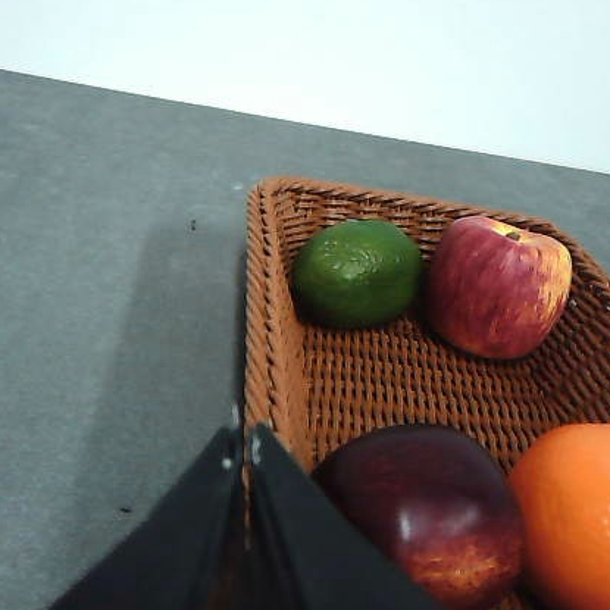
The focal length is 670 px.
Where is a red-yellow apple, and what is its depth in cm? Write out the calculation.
Location: (500, 277)
Edge pixels: (476, 352), (515, 228)
Apparent size = √((515 − 476)² + (352 − 228)²) = 130 px
Actual size ≈ 6.8 cm
Depth = focal length × actual size / apparent size = 670 × 6.8 / 130 = 35.0 cm
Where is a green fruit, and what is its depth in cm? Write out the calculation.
Location: (356, 271)
Edge pixels: (293, 273), (419, 273)
Apparent size = 419 − 293 = 126 px
Actual size ≈ 6.9 cm
Depth = focal length × actual size / apparent size = 670 × 6.9 / 126 = 36.7 cm
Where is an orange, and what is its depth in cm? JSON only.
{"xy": [607, 494], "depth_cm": 21.3}
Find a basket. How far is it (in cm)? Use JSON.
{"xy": [324, 387], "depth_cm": 32.4}
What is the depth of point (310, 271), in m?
0.34
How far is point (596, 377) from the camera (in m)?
0.33
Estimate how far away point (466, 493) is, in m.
0.20
